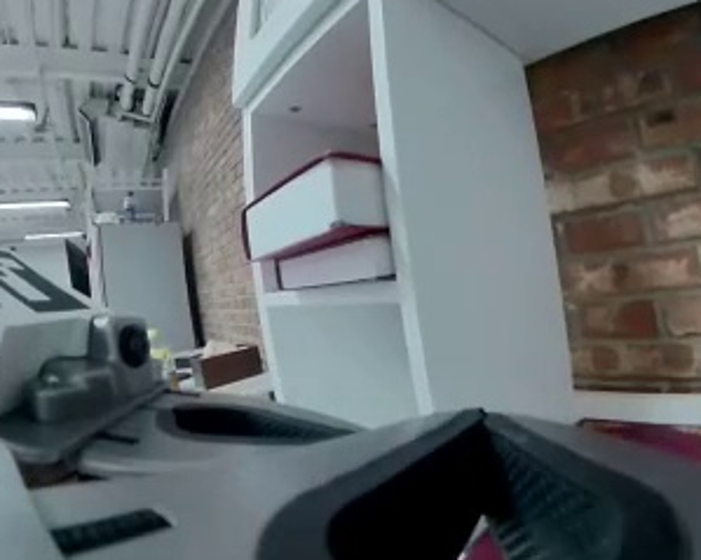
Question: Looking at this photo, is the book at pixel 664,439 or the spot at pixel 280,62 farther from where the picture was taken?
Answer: the spot at pixel 280,62

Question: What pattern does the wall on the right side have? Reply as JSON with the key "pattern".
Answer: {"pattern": "brick"}

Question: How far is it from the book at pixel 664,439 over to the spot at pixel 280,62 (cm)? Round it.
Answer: 56 cm

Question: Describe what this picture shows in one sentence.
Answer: A robot gripper is in front of a white shelf unit holding two thick books with dark red covers, beside a brick wall.

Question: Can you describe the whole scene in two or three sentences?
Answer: The view is from a gripper, with its grey and black fingers across the bottom, looking up at a white shelf unit where two thick dark red books are stacked. Brick walls can be seen on both sides of the unit. In the background on the left there is a tall grey cabinet under a white ceiling with pipes and bright lights.

